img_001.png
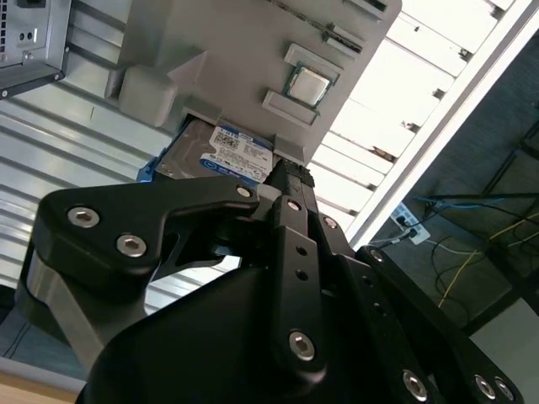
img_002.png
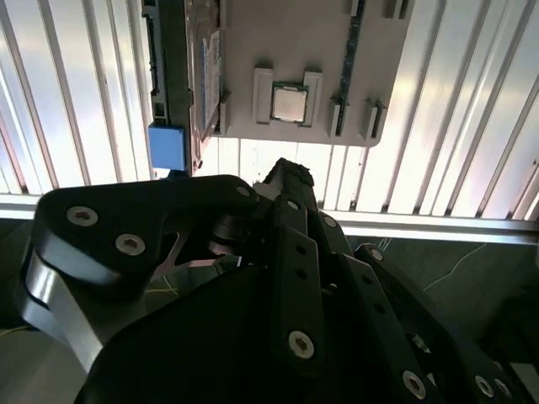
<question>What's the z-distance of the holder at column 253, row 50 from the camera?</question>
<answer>31.0 centimeters.</answer>
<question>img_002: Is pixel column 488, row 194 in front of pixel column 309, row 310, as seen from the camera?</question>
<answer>No.</answer>
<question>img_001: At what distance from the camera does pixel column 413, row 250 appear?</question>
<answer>146.0 centimeters.</answer>
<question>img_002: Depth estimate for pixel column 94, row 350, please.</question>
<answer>6.6 centimeters.</answer>
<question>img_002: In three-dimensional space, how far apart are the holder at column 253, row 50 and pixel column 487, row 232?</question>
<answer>36.7 centimeters.</answer>
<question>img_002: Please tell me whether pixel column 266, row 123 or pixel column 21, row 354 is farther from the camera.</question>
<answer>Pixel column 21, row 354.</answer>
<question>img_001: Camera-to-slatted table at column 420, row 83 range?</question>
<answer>33.2 centimeters.</answer>
